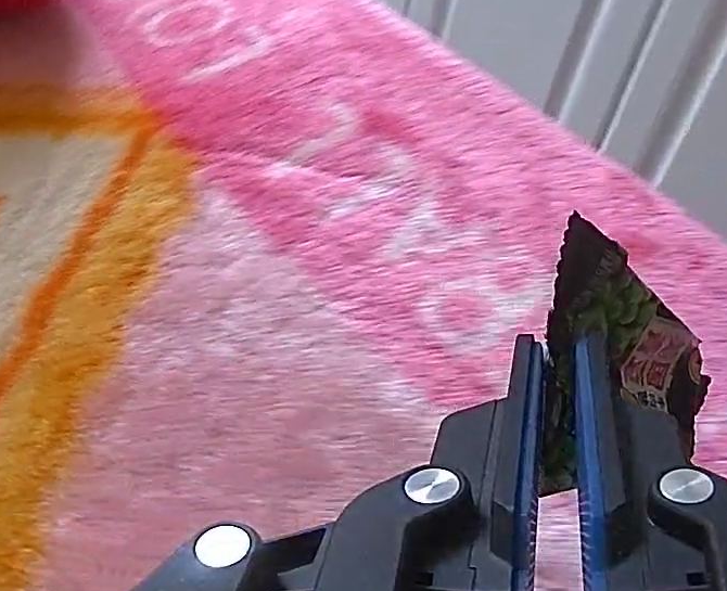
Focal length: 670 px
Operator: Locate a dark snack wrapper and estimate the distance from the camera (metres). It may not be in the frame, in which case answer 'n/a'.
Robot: (625, 326), 0.122m
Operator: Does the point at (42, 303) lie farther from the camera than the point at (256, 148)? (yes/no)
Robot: no
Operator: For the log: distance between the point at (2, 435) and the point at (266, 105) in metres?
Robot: ~0.163m
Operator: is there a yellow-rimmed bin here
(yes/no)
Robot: no
